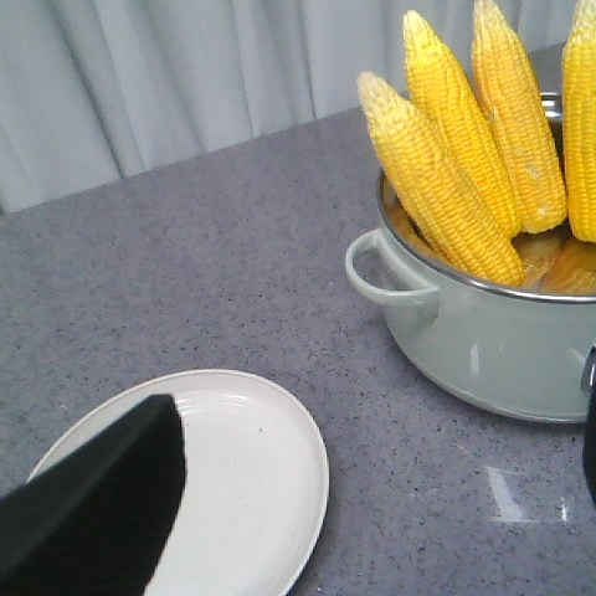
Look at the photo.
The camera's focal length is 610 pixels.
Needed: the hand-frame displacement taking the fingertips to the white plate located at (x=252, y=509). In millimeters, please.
82 millimetres to the left; 212 millimetres down; 207 millimetres forward
